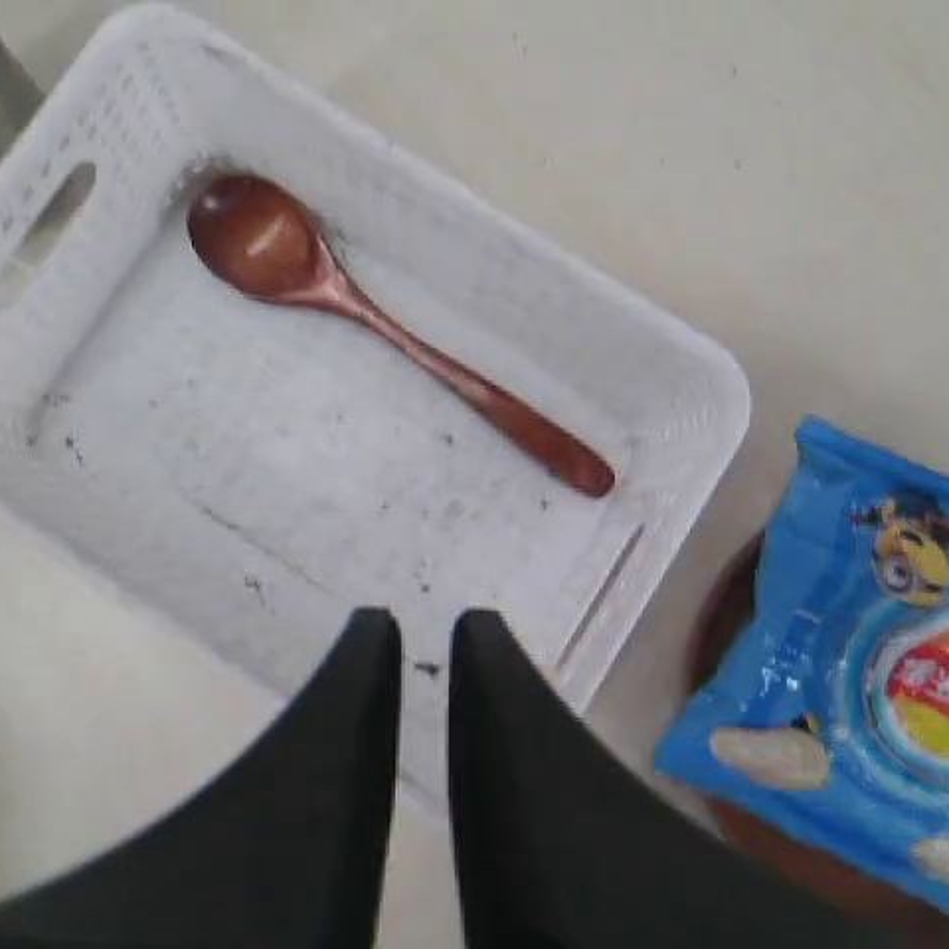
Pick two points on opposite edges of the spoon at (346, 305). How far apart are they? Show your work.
Real span ≈ 17.7 cm
Edges: (199, 195), (600, 495)
Apparent span = √((600 - 199)² + (495 - 195)²) = 501 px
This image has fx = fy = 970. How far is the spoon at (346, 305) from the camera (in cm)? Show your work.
Distance from the camera = focal length · real span / apparent span = 970 · 17.7 / 501 = 34.3 cm
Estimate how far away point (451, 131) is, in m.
0.372
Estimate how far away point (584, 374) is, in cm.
34.4
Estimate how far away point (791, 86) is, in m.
0.378
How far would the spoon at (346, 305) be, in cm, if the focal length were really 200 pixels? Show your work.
Distance from the camera = focal length · real span / apparent span = 200 · 17.7 / 501 = 7.1 cm
